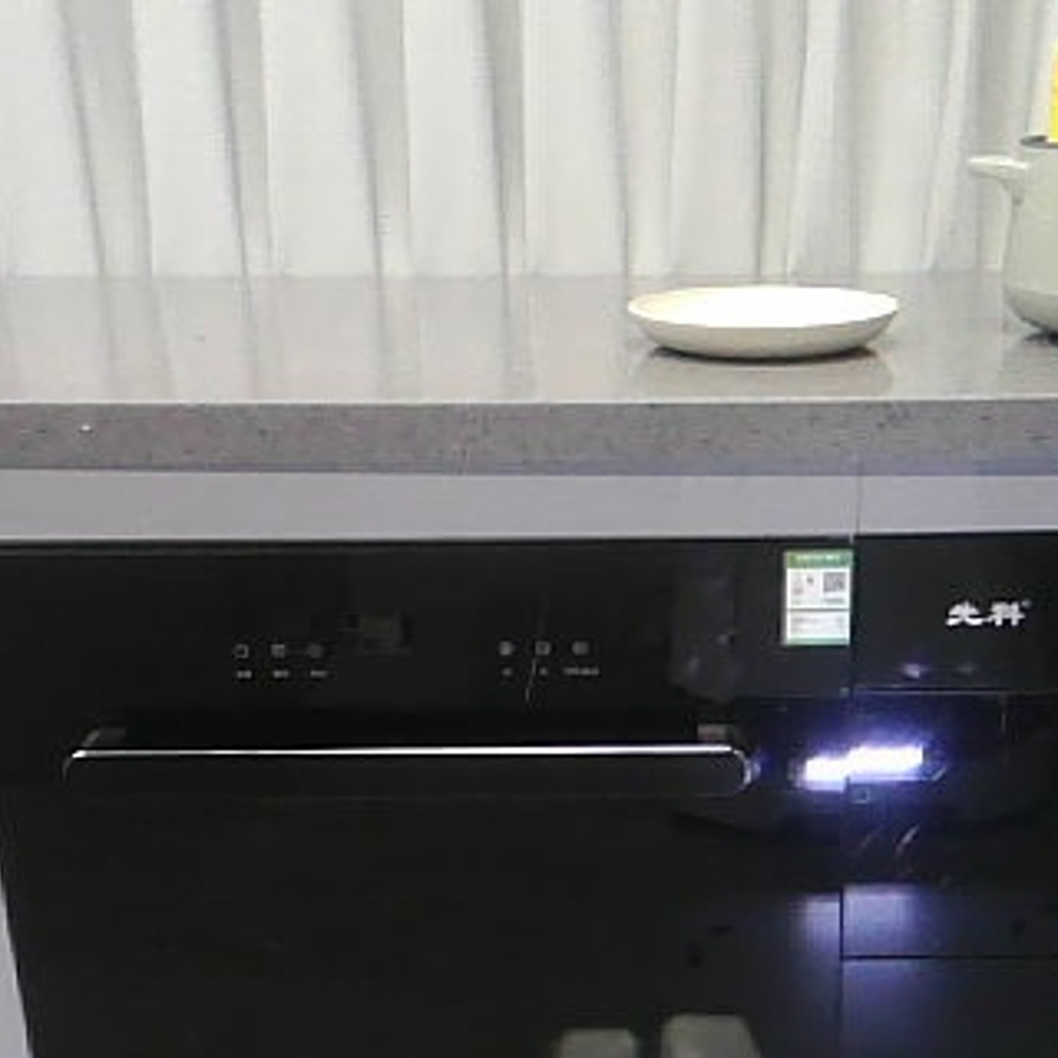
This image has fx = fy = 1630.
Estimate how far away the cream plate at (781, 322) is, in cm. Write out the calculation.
Physical span ≈ 17.3 cm
Edges: (636, 322), (887, 322)
Span in pixels = 887 − 636 = 251 px
Depth = focal length × physical span ÷ span in pixels = 1630 × 17.3 ÷ 251 = 112.3 cm
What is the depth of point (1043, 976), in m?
1.167
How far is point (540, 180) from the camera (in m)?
1.550
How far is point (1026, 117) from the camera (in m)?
1.532
